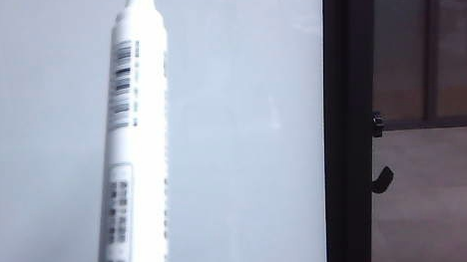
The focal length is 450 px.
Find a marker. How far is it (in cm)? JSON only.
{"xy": [134, 246], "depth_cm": 9.2}
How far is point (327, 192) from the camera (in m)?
0.42
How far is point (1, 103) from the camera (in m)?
0.44
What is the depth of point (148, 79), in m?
0.11
